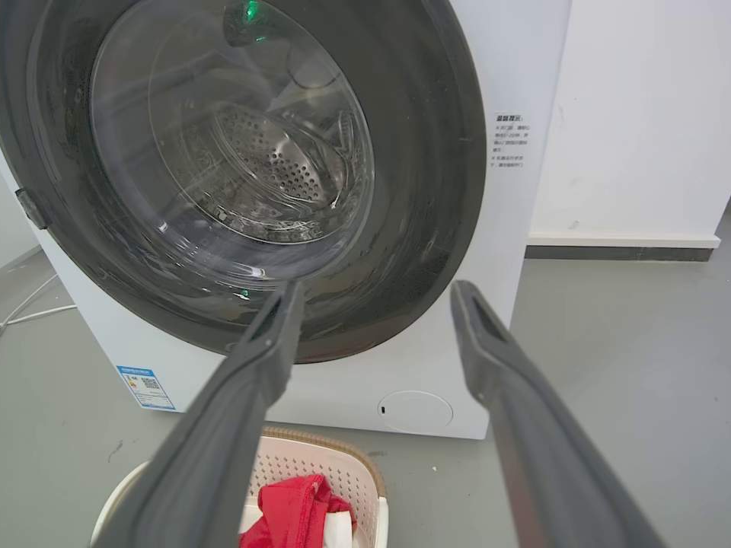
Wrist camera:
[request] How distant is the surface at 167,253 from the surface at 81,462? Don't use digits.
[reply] eighteen inches
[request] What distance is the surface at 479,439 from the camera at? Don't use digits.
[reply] twenty-three inches
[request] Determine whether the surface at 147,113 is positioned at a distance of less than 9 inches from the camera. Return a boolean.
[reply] false
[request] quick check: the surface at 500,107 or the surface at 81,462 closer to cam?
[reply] the surface at 500,107
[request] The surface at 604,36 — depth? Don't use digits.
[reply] twenty-six inches
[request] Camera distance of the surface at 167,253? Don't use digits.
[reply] nineteen inches
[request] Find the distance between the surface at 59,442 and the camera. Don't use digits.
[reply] twenty-seven inches
